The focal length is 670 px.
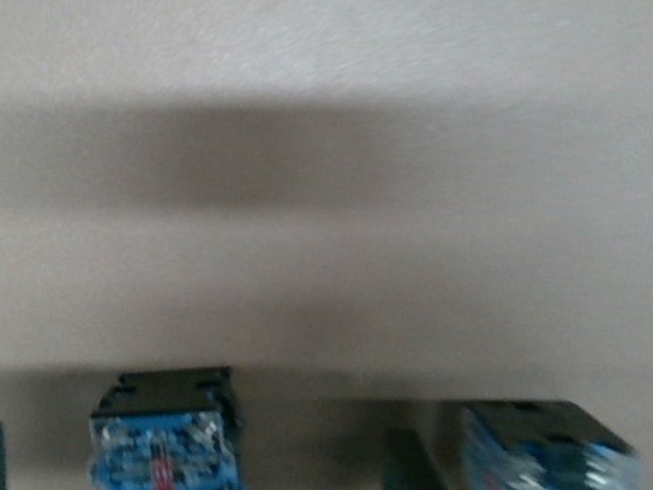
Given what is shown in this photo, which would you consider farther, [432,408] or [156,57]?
[432,408]

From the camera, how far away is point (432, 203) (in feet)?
0.58

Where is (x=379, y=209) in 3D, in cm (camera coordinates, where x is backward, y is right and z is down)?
(-17.8, 1.3, -0.9)

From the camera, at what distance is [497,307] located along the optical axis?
185 millimetres

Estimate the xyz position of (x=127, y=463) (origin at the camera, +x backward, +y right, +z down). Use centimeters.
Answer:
(-15.6, -4.8, 5.2)

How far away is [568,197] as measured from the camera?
0.18 meters

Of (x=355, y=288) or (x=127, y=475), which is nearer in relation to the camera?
(x=127, y=475)

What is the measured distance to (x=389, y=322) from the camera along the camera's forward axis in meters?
0.18

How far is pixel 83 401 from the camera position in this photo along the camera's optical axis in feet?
0.60

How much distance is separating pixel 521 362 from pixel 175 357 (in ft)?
0.31

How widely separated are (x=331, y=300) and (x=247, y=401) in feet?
0.12

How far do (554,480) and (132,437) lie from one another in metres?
0.10

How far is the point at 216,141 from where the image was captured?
17.1 cm

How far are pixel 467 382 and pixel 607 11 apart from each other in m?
0.10

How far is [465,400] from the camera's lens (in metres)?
0.19

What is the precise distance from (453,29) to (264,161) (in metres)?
0.06

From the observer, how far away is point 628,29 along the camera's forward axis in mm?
172

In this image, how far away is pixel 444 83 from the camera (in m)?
0.17

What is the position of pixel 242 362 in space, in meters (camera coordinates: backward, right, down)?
(-0.185, -0.024, 0.032)

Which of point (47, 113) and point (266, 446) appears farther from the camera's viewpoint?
point (266, 446)

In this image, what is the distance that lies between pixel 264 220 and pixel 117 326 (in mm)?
51
